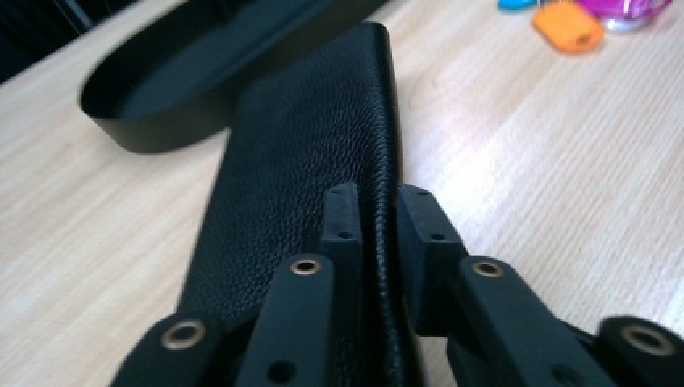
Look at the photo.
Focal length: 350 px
- Find the distance between the spot at pixel (31, 329) and the camera. I need it in centimetres.
- ~16.9 centimeters
- depth from camera for the spot at pixel (420, 137)
I need it in centimetres.
- ~17.7 centimeters
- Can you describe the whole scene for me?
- My gripper's two black fingers are around the edge of a dark item with a grained, leathery surface, on a light wood-grain surface. Behind it on the left is a black tray-like object with a rounded end and a raised rim. At the top right are some small colourful items, including an orange tag, something blue and something shiny and magenta.
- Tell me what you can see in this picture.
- I can see my black gripper fingers on either side of the edge of a dark, leathery wallet-like item, with a black tray-like object behind it on a pale wooden surface.
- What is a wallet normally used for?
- Carrying money and cards
- Quick one: depth of the spot at pixel (625, 241)? I need it in centimetres.
- ~12.2 centimeters
- How far does the camera sit from the wallet at (307, 152)? I need it in centimetres.
- ~15.7 centimeters
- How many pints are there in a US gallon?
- There are eight US pints in a US gallon.
